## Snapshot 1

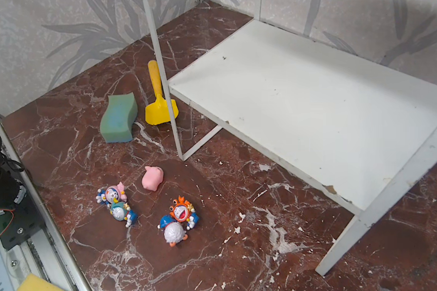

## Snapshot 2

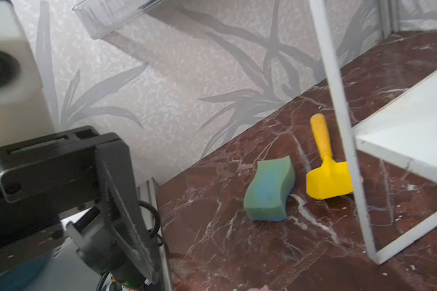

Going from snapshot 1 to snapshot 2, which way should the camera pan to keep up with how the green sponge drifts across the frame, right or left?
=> right
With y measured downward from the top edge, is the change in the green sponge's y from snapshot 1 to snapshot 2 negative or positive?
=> positive
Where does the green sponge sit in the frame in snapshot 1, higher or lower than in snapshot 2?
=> higher
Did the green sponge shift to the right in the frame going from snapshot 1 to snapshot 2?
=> yes
